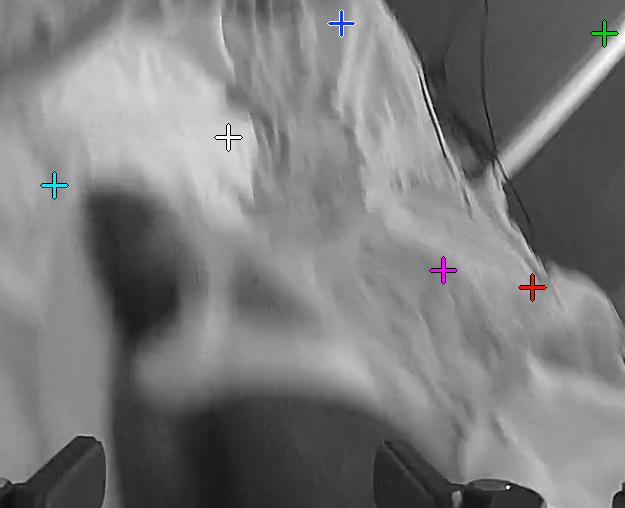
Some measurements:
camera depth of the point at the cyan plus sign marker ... 31.1 cm.
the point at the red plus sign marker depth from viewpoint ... 61.8 cm.
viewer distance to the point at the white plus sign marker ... 45.7 cm.
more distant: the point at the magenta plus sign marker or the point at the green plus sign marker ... The point at the green plus sign marker.
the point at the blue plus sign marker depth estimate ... 62.9 cm.
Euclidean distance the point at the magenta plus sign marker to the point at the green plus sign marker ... 94.5 cm.
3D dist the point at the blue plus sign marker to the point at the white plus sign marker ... 23.8 cm.
